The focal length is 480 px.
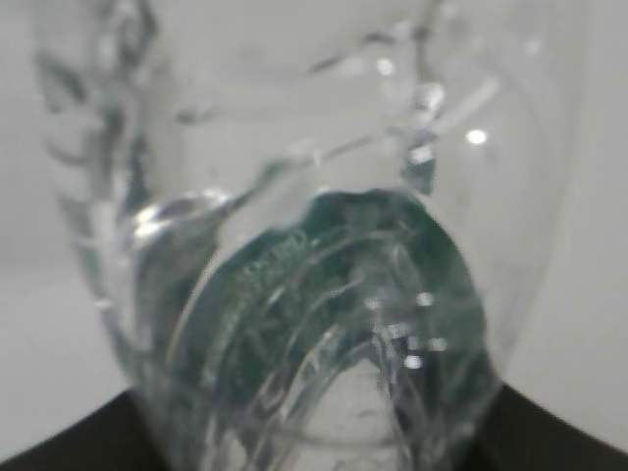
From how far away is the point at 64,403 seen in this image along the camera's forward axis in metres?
0.244

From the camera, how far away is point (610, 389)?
27.8cm

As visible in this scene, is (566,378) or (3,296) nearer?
(3,296)

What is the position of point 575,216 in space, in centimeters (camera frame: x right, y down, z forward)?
(15.7, -0.1, 29.4)

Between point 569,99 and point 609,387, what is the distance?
0.173 meters

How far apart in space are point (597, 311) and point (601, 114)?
0.120 metres

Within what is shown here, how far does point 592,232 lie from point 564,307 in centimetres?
4.8

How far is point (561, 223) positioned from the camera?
0.295 meters

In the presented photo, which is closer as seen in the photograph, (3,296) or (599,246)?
(3,296)

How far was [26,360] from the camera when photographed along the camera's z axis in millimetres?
221

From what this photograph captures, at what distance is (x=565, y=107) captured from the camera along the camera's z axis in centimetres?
30.2

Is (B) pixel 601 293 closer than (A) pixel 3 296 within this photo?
No

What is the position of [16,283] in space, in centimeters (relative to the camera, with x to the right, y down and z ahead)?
(-12.9, 2.8, 20.8)

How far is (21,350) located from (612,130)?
343 millimetres

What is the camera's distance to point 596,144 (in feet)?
0.974

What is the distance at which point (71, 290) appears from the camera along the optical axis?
23.0 centimetres

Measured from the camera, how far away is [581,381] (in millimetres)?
281

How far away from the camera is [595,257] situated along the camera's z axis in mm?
289

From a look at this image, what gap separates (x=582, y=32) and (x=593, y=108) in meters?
0.049

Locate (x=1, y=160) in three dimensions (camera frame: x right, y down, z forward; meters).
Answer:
(-0.123, -0.022, 0.190)

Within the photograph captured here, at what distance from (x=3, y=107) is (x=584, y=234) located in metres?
0.304
